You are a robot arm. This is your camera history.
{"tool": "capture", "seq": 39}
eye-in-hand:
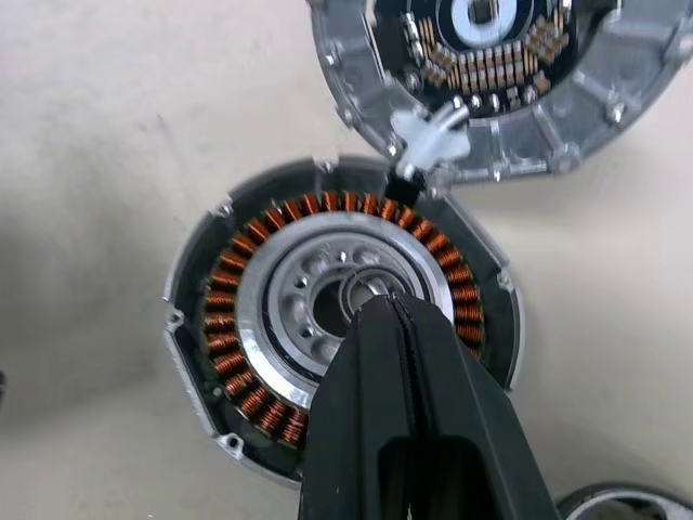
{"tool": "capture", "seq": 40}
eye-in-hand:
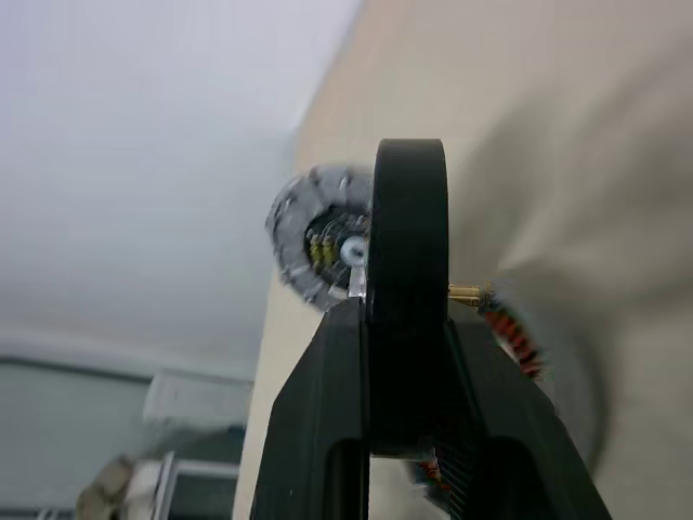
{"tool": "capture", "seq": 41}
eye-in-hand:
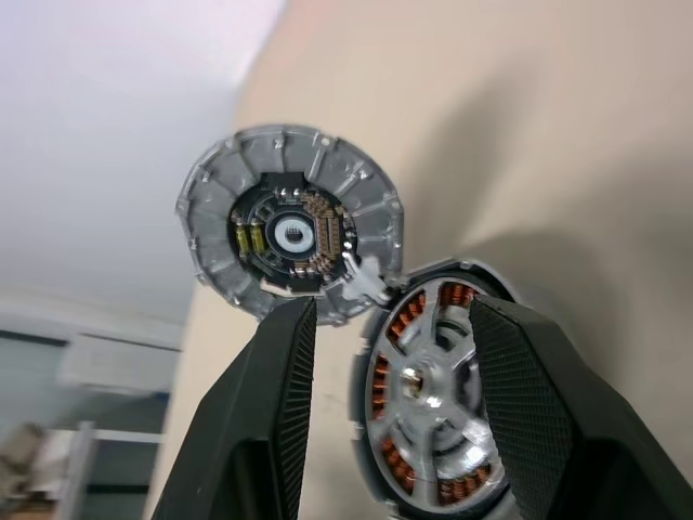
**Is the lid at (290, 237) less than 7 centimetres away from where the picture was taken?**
no

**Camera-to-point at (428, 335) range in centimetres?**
14.5

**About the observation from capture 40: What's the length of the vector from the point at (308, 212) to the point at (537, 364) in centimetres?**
10.7

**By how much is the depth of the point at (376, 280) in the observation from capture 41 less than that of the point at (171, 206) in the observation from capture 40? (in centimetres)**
73.6

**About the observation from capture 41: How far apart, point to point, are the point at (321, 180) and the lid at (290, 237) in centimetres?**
2.5

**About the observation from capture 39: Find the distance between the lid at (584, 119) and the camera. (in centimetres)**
10.7

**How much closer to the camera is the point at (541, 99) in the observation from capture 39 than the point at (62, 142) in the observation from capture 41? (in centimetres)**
67.2

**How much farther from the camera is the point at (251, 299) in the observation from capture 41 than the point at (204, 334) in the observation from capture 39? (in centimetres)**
4.6

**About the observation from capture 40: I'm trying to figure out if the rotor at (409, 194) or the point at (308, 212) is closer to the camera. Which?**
rotor at (409, 194)

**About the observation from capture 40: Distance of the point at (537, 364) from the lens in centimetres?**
14.2

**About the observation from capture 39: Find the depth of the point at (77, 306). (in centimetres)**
13.5

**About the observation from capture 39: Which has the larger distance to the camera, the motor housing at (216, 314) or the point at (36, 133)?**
point at (36, 133)

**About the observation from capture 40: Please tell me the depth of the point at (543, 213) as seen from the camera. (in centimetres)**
18.5

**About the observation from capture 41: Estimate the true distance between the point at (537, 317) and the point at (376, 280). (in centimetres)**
8.1

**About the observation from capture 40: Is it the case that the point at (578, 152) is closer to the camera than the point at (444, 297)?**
no

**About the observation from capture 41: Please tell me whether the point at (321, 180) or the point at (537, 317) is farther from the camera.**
point at (321, 180)

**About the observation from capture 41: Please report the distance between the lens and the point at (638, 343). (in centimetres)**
11.4

